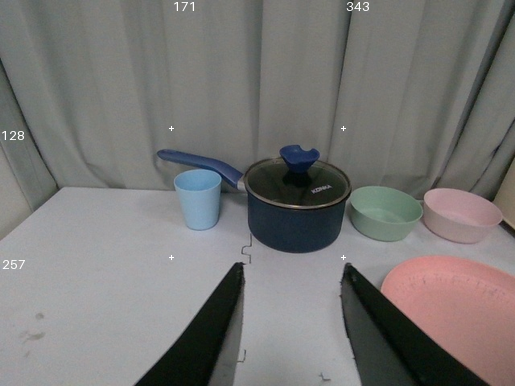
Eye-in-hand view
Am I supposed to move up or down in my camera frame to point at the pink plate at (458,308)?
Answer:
down
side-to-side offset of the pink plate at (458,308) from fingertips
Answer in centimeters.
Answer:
right: 24.5
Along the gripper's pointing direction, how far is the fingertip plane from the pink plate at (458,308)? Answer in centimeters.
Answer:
19.9
